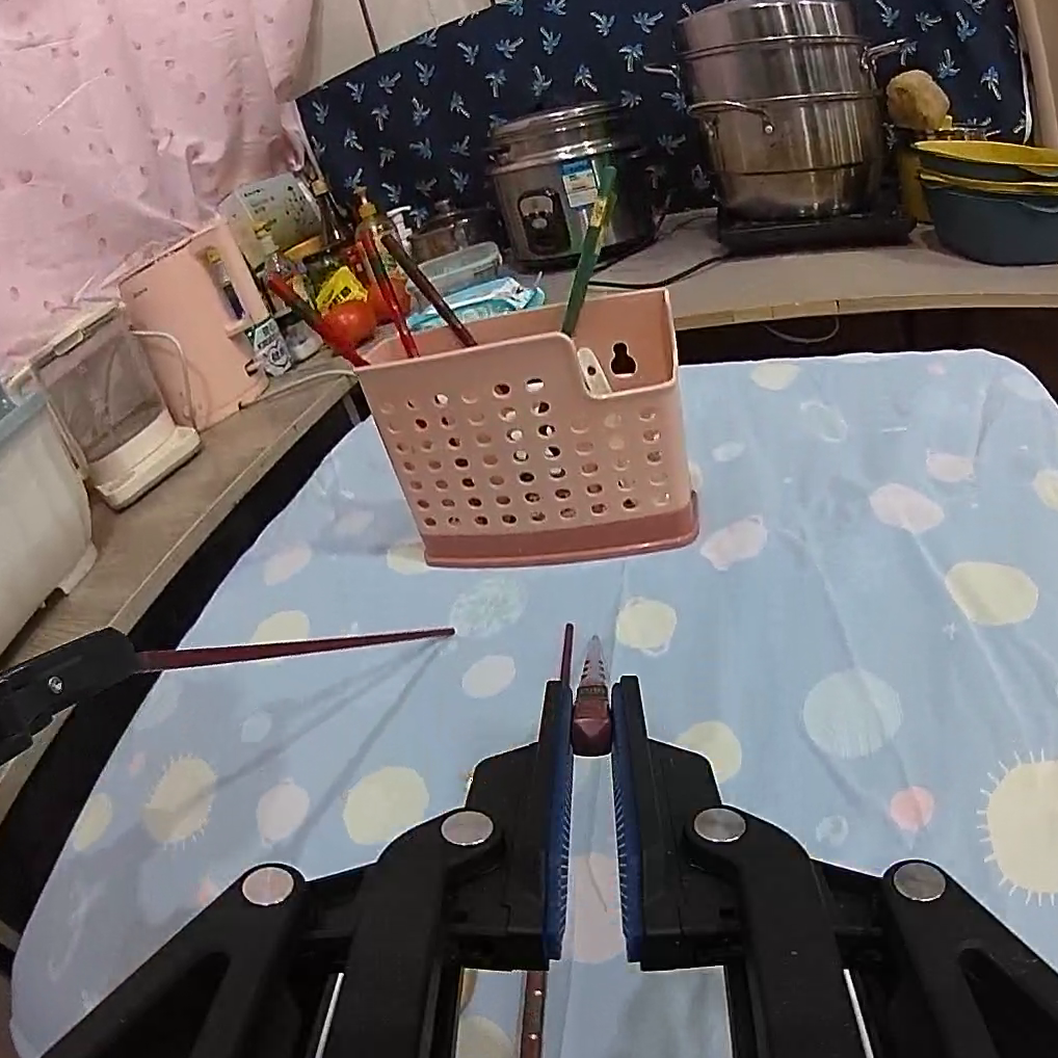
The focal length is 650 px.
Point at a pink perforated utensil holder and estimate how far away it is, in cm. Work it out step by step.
Position in the image: (512, 466)
Endpoints: (510, 313), (546, 562)
Size in the image = sqrt((546 - 510)^2 + (562 - 313)^2) = 252 px
Physical size ≈ 15.9 cm
Distance = focal length * physical size / size in the image = 650 * 15.9 / 252 = 41.0 cm
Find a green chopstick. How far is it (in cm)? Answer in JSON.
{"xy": [587, 259], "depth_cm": 34.9}
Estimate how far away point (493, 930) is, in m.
0.063
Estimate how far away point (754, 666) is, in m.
0.304
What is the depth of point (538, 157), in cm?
84.4
